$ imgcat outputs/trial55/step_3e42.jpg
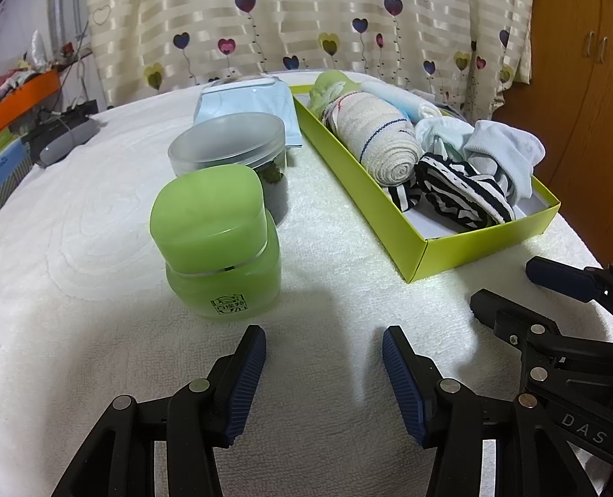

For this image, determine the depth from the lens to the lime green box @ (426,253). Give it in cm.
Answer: 12.3 cm or so.
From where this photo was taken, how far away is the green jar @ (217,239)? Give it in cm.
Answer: Roughly 9.2 cm from the viewpoint.
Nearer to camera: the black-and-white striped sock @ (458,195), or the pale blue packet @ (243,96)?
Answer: The black-and-white striped sock sits closer.
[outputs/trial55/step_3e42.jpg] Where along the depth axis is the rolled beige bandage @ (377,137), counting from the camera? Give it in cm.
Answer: It's 15.0 cm away.
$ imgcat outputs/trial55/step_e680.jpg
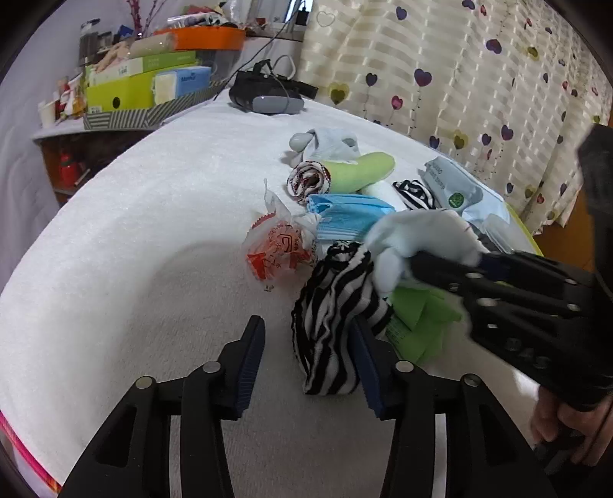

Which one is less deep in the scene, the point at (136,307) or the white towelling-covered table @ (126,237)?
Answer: Closer: the point at (136,307)
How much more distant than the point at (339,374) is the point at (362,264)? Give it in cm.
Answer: by 2.4 cm
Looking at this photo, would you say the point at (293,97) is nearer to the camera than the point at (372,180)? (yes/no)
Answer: No
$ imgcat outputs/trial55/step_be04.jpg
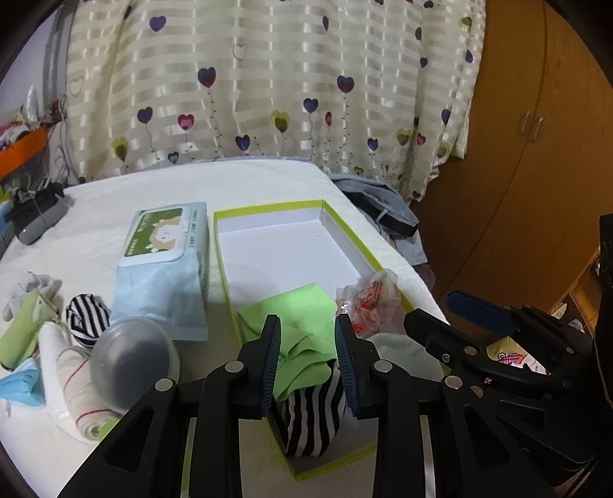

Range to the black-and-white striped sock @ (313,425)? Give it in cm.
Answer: That's 12.7 cm.
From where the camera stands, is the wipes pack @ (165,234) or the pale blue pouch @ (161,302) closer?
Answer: The pale blue pouch is nearer the lens.
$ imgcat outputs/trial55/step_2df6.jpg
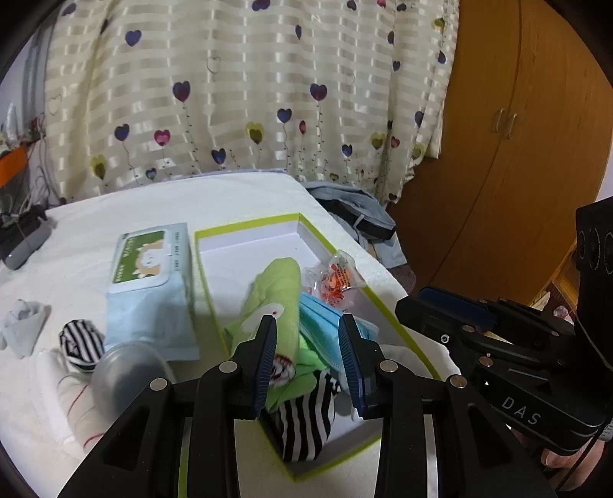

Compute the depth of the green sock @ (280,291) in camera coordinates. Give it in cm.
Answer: Estimated at 17.7 cm.
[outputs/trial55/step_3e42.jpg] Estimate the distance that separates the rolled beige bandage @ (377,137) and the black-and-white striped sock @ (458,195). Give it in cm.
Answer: They're about 5.8 cm apart.
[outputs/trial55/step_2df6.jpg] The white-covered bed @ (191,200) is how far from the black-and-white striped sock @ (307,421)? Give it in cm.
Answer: 39.3 cm or so.
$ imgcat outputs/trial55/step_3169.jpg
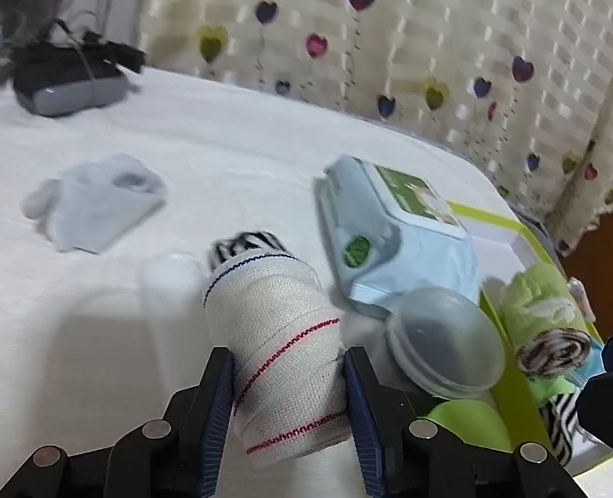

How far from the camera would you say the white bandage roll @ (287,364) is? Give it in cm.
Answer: 11.0 cm from the camera.
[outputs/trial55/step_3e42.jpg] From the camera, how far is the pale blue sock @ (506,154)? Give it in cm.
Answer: 14.7 cm from the camera.
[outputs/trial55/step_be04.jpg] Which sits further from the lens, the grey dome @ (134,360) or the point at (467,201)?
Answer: It's the point at (467,201).
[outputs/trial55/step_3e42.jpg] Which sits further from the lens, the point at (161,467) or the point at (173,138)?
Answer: Looks like the point at (173,138).
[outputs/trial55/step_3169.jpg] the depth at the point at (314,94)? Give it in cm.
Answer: Approximately 72.1 cm.
